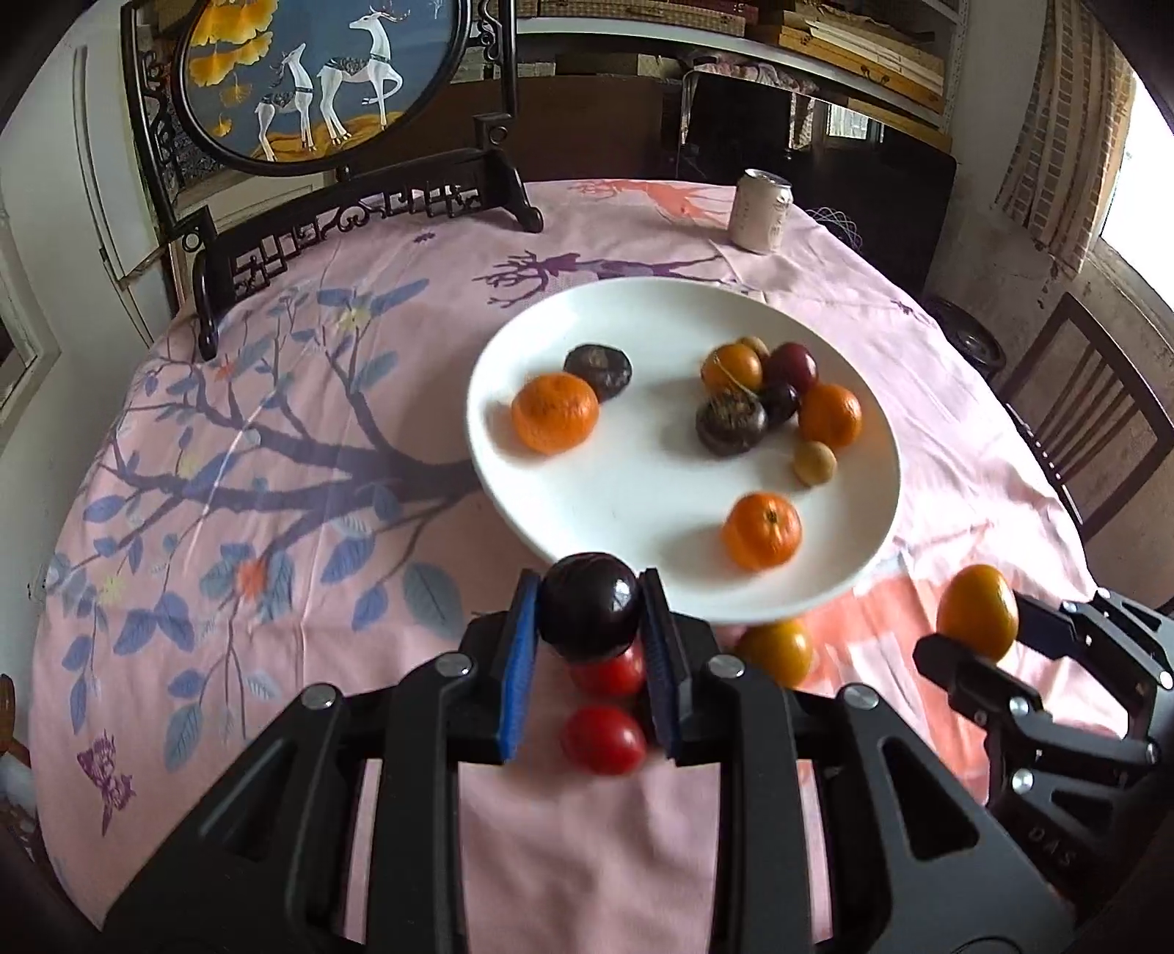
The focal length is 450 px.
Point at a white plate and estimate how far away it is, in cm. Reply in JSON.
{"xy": [646, 536], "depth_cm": 21.6}
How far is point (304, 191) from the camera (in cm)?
83.8
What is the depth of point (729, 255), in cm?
42.4
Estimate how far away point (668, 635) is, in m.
0.084
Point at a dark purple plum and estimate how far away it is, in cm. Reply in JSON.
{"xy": [588, 604], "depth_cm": 10.7}
